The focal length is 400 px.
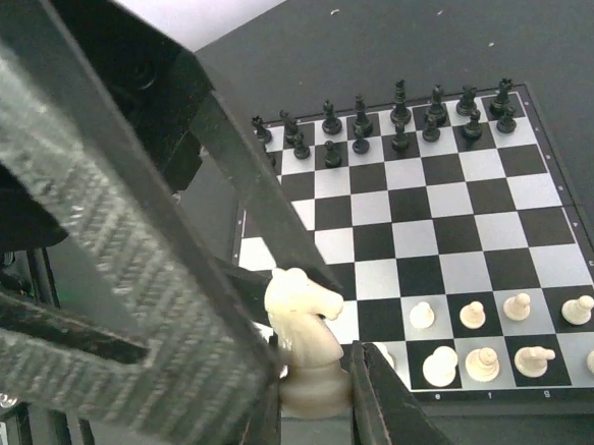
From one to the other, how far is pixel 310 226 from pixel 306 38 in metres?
0.295

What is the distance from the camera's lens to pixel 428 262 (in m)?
0.295

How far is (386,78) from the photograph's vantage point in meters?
0.435

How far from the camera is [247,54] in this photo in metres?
0.519

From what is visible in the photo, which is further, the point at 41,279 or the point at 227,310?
the point at 41,279

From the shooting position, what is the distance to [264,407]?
65 millimetres

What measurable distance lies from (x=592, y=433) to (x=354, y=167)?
250mm

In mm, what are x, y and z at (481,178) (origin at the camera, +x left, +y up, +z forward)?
(-151, 36, 322)

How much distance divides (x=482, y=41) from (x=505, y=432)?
1.273ft

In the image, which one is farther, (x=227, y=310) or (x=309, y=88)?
(x=309, y=88)

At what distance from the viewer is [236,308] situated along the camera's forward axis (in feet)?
0.177

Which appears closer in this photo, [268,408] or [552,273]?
[268,408]

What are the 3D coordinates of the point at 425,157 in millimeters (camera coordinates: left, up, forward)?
(-112, 57, 346)

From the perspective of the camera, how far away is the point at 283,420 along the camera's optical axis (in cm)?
27.3

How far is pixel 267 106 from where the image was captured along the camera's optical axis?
45.4cm

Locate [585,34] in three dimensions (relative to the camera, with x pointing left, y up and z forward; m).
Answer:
(-0.297, 0.194, 0.405)

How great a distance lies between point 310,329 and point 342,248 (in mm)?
229

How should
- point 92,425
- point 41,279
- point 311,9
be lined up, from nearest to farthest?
point 92,425
point 41,279
point 311,9

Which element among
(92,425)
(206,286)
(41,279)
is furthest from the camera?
(41,279)

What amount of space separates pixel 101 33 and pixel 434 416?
10.31 inches

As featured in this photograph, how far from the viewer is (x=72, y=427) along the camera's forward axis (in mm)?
306

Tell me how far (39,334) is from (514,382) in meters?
0.265

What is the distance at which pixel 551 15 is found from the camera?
43.0 centimetres
